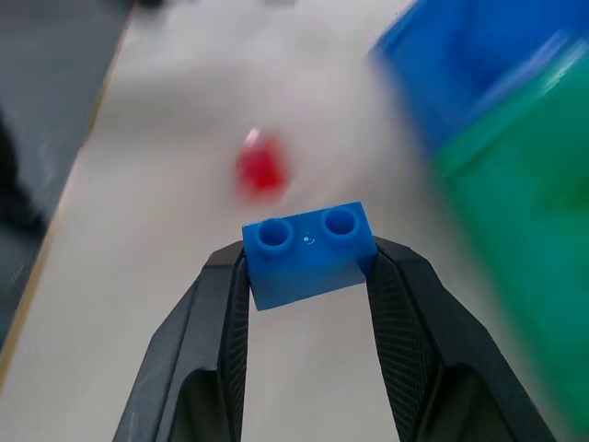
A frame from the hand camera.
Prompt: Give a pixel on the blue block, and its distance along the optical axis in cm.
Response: [309, 251], 9 cm

